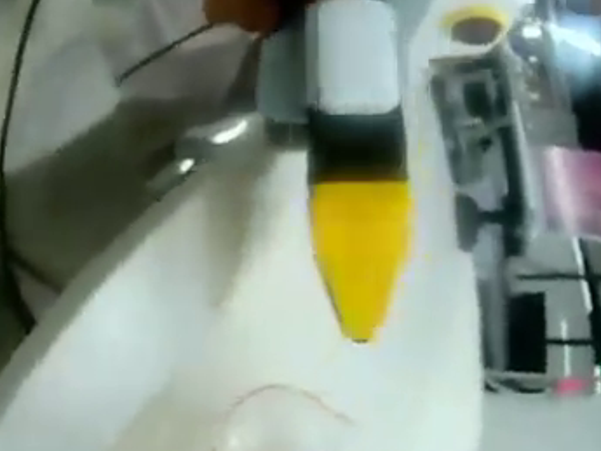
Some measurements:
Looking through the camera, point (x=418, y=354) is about 35.6 centimeters away.
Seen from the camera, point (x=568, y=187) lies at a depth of 58.1 centimeters.
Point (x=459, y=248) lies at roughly 62.2 centimeters from the camera.
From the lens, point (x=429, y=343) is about 39.4 centimeters away.
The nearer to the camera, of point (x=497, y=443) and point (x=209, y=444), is point (x=209, y=444).
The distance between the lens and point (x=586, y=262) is 337.2 centimeters.
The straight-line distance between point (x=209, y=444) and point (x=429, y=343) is 33.6 centimeters.
